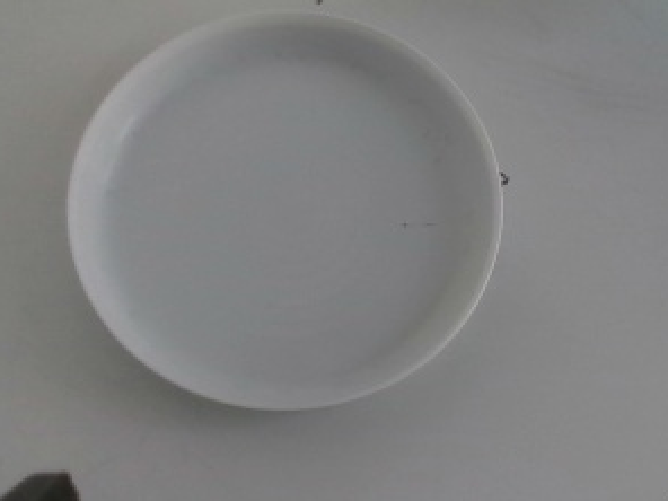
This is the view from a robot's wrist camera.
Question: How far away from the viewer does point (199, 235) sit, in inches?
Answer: 16.7 in.

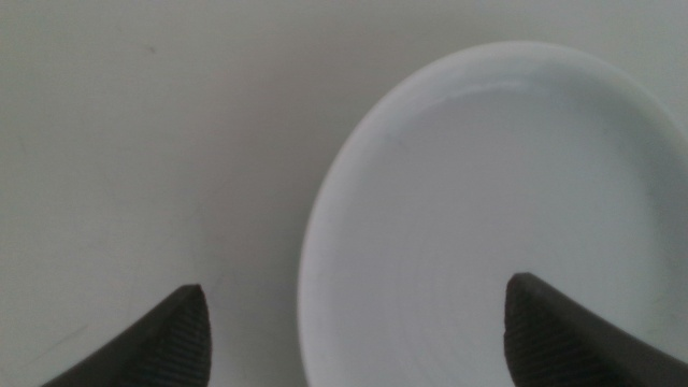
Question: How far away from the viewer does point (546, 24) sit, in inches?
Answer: 9.0 in.

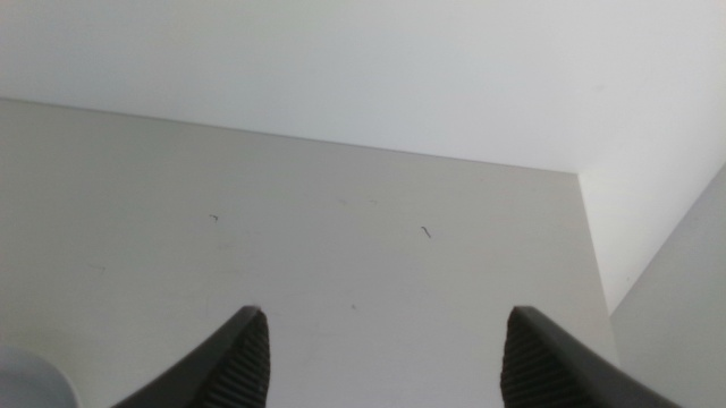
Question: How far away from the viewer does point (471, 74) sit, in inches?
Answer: 20.3 in.

